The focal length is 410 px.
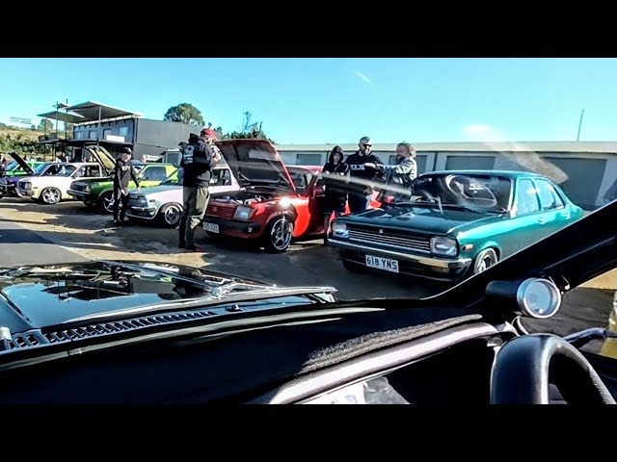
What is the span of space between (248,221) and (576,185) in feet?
14.7

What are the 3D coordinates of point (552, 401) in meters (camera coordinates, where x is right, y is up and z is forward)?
(0.57, -0.40, 0.95)

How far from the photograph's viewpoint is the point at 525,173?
15.7ft

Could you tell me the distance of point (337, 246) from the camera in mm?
4969

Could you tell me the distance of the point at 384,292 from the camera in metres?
4.59

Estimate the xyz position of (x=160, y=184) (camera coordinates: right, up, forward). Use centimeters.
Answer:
(-345, 109, 946)

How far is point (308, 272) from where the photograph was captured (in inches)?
217

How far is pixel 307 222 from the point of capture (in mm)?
6973

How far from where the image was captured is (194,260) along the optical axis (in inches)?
236

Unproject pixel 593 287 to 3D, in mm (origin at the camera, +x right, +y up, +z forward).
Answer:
(1662, -329, 2369)

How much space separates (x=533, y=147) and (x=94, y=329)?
18.9 ft

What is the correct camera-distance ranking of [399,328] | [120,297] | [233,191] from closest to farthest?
[399,328] < [120,297] < [233,191]

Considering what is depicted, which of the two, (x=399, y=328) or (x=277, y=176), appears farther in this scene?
(x=277, y=176)

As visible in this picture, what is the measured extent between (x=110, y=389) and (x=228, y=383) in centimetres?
23

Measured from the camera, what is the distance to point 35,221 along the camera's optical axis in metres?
8.88

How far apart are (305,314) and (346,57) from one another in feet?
3.80

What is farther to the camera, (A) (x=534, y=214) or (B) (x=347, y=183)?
(B) (x=347, y=183)

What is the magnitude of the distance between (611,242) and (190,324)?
4.26 feet

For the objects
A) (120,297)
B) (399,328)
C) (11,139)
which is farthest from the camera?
(11,139)

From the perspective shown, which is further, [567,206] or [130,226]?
[130,226]

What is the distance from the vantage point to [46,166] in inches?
493

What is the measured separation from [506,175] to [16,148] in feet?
58.6

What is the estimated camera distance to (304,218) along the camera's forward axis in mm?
6914
